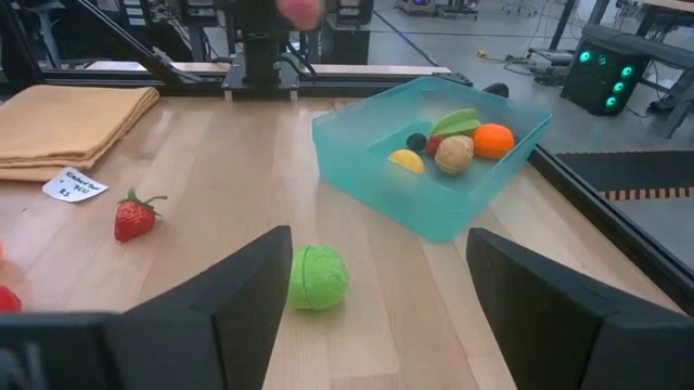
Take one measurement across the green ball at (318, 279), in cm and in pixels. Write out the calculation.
Actual size ~ 4.6 cm
Edge pixels: (316, 308), (321, 246)
Size in pixels = sqrt((321 - 316)**2 + (308 - 246)**2) = 62 px
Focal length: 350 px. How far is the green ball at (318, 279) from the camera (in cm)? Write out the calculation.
Depth = focal length * actual size / size in pixels = 350 * 4.6 / 62 = 26.0 cm
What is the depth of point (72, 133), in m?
0.413
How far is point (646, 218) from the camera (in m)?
1.736
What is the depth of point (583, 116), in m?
2.707
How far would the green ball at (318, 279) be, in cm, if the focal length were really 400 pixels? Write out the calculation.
Depth = focal length * actual size / size in pixels = 400 * 4.6 / 62 = 29.7 cm
